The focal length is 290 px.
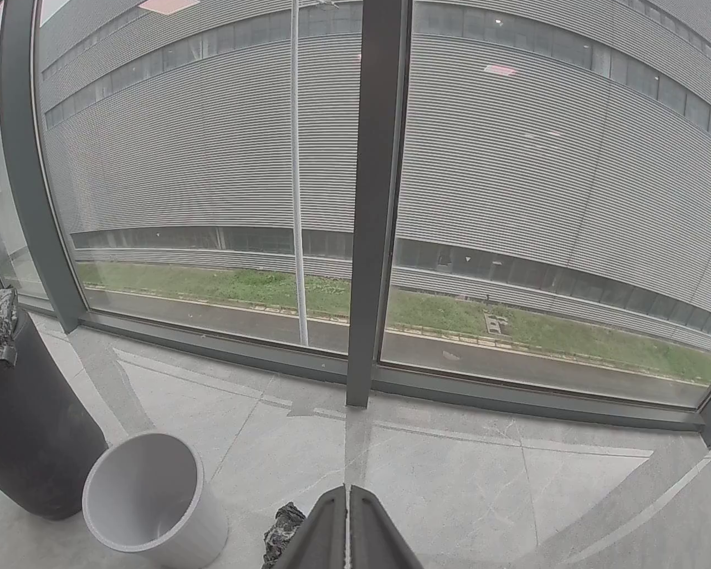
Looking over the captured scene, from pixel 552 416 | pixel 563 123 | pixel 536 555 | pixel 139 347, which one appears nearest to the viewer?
pixel 536 555

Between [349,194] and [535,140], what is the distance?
1.479 ft

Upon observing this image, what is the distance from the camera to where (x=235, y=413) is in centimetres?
73.4

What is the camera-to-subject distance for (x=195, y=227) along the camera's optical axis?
0.83 meters

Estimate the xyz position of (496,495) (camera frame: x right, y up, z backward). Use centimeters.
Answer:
(35.4, -49.4, -53.8)

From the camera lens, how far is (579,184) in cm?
57.3

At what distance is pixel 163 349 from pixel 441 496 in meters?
1.09

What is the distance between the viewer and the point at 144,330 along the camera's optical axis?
1.01 m

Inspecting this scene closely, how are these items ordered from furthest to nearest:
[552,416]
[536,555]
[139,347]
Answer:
1. [139,347]
2. [552,416]
3. [536,555]

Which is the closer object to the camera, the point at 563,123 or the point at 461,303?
the point at 563,123

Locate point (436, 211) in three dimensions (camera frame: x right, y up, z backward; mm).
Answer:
(191, 176, -678)

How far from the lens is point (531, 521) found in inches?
18.40

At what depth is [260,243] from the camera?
81.1 centimetres

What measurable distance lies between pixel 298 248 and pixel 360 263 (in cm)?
24.8

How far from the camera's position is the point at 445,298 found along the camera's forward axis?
0.77 meters

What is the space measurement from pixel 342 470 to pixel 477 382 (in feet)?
1.65

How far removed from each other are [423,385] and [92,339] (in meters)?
1.43

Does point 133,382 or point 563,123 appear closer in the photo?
point 563,123

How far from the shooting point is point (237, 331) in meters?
0.99

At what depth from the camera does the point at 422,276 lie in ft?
2.47

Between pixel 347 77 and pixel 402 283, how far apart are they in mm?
519

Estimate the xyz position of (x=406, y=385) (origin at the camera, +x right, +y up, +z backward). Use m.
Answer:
(0.156, -0.301, -0.823)
